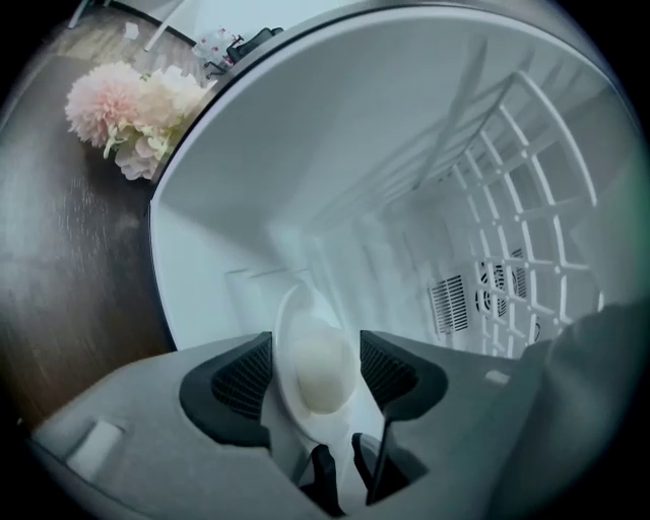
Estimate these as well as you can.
Depth of the fridge @ (254, 203) from the viewer? Roughly is fine.
4 inches
Q: distance between the surface at (410, 298) and the fridge @ (254, 203)? Roughly is fine.
9 inches
What's the distance to the surface at (356, 177) from the camera position? Roughly is fine.
4 inches
Judging from the image, how far is the surface at (207, 297) from the surface at (309, 213)? Roughly is fine.
5 inches
What distance is there between the surface at (447, 149) and the surface at (349, 268)? Roughly is fine.
7 inches
Which is the more faraway one, the surface at (350, 210) or the surface at (309, 213)?
the surface at (350, 210)
whats closer to the camera the surface at (410, 298) or the surface at (207, 297)
the surface at (207, 297)
